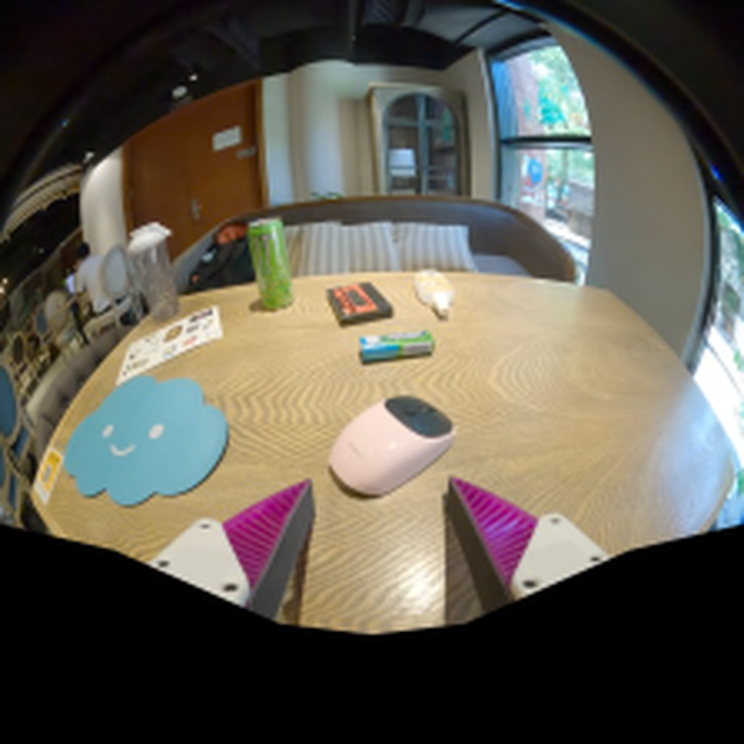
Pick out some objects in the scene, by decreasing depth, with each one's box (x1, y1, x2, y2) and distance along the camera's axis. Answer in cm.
brown sofa: [173, 196, 575, 292]; 128.7 cm
striped cushion: [282, 219, 339, 276]; 127.0 cm
striped cushion: [395, 223, 478, 272]; 117.9 cm
striped cushion: [289, 223, 402, 276]; 116.0 cm
white plastic bottle: [415, 269, 455, 319]; 43.6 cm
black and red box: [329, 282, 392, 326]; 43.1 cm
green can: [246, 219, 292, 309]; 39.4 cm
clear plastic pitcher: [130, 223, 179, 322]; 39.1 cm
pink computer mouse: [329, 395, 455, 495]; 21.1 cm

